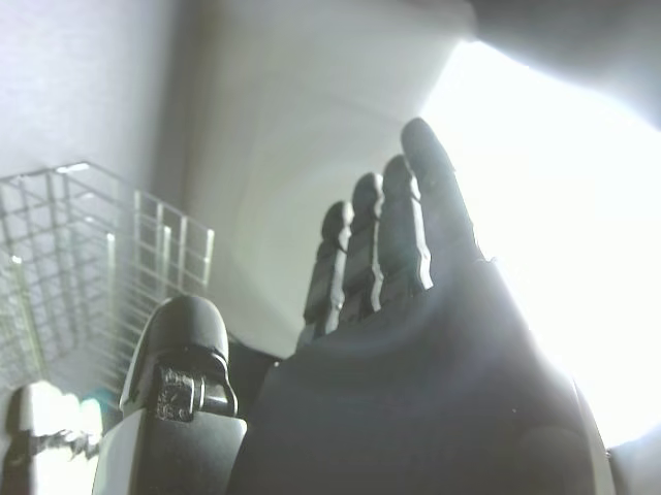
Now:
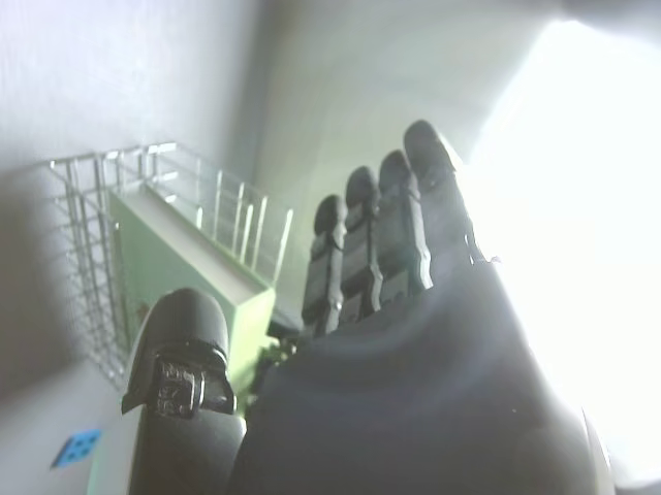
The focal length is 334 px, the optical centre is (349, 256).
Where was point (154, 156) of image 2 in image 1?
[64, 176]
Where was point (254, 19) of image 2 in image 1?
[169, 35]
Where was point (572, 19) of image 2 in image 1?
[477, 40]
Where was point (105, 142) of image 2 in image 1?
[8, 166]
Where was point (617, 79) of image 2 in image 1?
[519, 96]
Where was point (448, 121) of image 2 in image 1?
[372, 135]
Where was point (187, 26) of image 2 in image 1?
[92, 45]
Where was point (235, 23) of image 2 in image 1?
[148, 40]
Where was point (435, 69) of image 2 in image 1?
[356, 86]
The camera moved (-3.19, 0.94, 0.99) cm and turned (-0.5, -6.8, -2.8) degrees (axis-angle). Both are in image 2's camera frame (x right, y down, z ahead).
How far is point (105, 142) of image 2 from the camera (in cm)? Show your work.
Match in image 1: (8, 166)
Lens distortion: too large to triangulate
Estimated depth ≈ 27.6 cm
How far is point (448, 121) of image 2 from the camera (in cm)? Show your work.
Match in image 1: (372, 135)
Lens distortion: small
Corrected for the turn = (372, 135) rotated by (0.5, 6.8, 2.8) degrees = (419, 132)
Disparity in x = 419 - 448 = -29 px
Pixels from centre = 419 - 349 = 70 px
Depth = (focal length × move right - pixels from centre × move ahead) / disparity = (334 × (-3.19) - 70 × 0.99) / (-29) = (-1065.46 - 69.3) / (-29) = -1134.76 / (-29) = 39.1 cm
